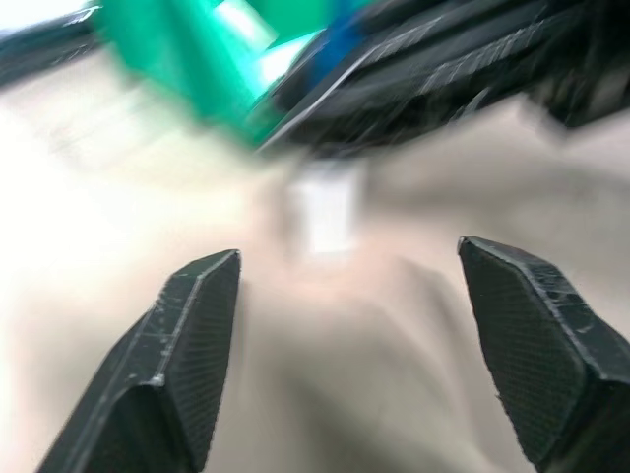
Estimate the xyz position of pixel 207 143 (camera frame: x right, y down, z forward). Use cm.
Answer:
(-5.0, -4.4, 17.9)

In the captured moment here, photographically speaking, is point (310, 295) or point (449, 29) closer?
point (449, 29)

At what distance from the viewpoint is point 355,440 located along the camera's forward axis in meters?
0.087

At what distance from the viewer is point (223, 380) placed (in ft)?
0.275

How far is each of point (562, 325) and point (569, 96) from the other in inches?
2.46

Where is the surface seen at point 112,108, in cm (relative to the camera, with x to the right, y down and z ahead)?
(-10.4, -6.7, 19.7)

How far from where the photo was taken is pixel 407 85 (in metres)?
0.084

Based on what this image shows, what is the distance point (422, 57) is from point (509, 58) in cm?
1.8

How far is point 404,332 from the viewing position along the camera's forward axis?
0.345 feet

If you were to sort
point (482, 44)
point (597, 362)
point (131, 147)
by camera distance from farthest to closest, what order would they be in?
point (131, 147)
point (482, 44)
point (597, 362)

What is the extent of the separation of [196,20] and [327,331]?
4.52 inches

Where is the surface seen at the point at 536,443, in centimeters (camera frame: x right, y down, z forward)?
(3.9, 3.6, 6.7)

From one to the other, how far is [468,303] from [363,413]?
0.142ft

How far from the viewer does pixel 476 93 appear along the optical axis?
0.282 ft

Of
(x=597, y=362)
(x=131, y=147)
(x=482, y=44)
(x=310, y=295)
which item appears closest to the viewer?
(x=597, y=362)

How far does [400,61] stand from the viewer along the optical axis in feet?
0.282

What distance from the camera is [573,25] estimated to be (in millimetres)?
82

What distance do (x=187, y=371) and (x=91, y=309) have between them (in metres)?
0.065

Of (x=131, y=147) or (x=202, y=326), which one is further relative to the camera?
(x=131, y=147)

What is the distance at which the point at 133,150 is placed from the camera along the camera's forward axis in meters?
0.178

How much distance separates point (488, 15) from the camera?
0.269ft

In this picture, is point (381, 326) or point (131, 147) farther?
point (131, 147)

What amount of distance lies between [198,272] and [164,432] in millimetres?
30
